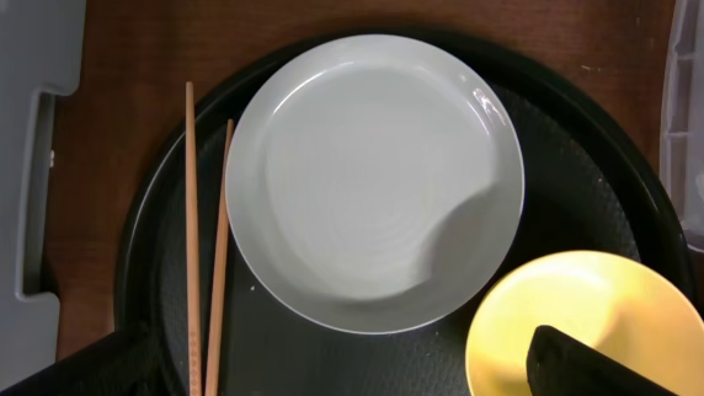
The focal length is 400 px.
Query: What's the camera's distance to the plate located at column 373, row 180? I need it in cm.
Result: 26.8 centimetres.
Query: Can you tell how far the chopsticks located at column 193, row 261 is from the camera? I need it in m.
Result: Close to 0.269 metres.
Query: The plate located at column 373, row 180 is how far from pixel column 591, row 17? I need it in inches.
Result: 6.8 inches or so.
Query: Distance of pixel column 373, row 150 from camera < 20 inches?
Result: Yes.
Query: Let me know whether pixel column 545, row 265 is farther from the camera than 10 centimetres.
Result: Yes.
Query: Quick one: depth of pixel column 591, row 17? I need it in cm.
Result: Somewhere near 25.9 centimetres.
